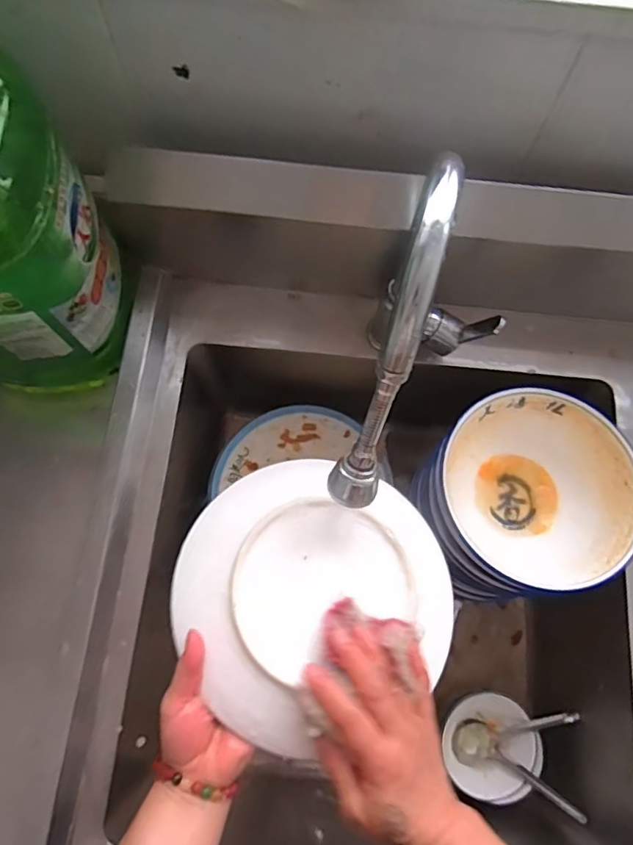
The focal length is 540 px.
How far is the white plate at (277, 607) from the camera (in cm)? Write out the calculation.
Edges: (311, 460), (311, 760)
Real size ≈ 25.9 cm
Apparent size = 760 - 460 = 300 px
Distance from the camera = focal length * real size / apparent size = 540 * 25.9 / 300 = 46.6 cm
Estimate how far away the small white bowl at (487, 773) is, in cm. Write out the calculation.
Edges: (492, 692), (492, 805)
Real size ≈ 13.9 cm
Apparent size = 805 - 692 = 113 px
Distance from the camera = focal length * real size / apparent size = 540 * 13.9 / 113 = 66.4 cm
